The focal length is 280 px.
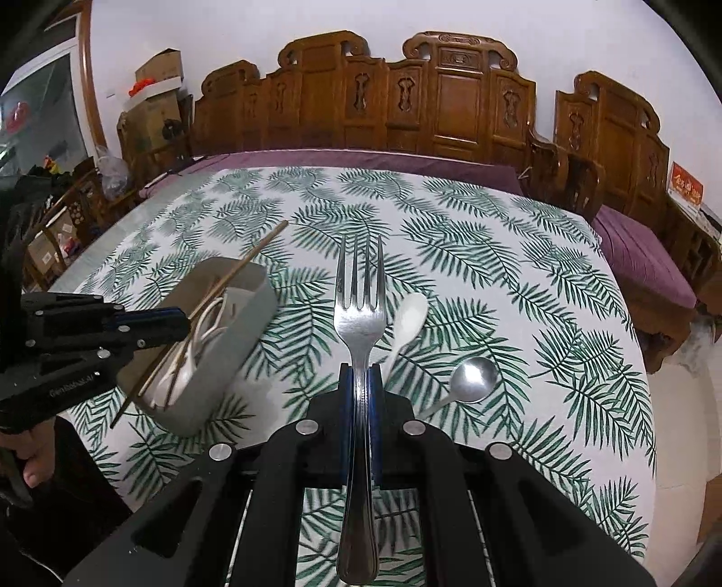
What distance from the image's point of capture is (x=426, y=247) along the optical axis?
0.410 metres

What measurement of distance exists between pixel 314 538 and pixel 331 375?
0.518 ft

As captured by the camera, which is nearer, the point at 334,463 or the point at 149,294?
the point at 334,463

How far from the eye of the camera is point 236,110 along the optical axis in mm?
1321

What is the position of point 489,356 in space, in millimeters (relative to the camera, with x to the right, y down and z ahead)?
(140, 56, 273)

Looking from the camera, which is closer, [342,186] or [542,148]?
[342,186]

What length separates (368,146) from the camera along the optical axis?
1.196 meters

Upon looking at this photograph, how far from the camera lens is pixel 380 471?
6.8cm

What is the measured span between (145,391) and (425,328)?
345mm

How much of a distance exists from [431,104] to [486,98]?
10.21 inches

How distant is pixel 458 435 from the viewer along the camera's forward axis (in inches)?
8.57

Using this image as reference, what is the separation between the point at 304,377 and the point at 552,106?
4.734 ft

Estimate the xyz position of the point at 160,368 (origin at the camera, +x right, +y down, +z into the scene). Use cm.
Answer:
(-24.4, 7.8, 27.2)

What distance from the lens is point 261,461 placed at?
64 mm

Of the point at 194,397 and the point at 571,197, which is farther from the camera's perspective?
the point at 571,197

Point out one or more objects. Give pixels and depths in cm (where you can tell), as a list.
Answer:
- chopstick [253, 255]
- steel fork [357, 312]: 15.0 cm
- bin [253, 307]: 28.0 cm

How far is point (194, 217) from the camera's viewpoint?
1.826 feet

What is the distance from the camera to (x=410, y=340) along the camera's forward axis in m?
0.288
